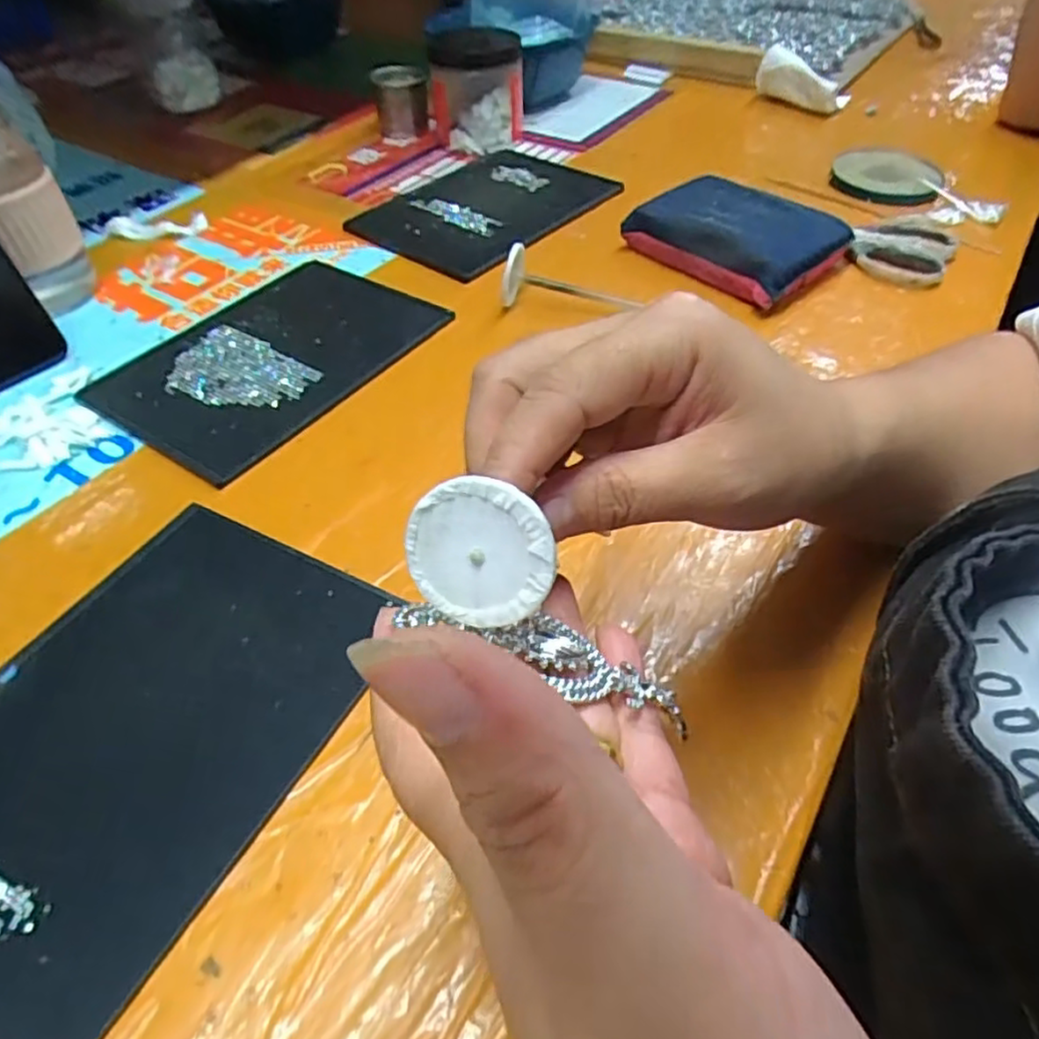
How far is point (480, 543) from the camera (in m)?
0.151
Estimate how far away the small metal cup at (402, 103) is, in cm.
66.4
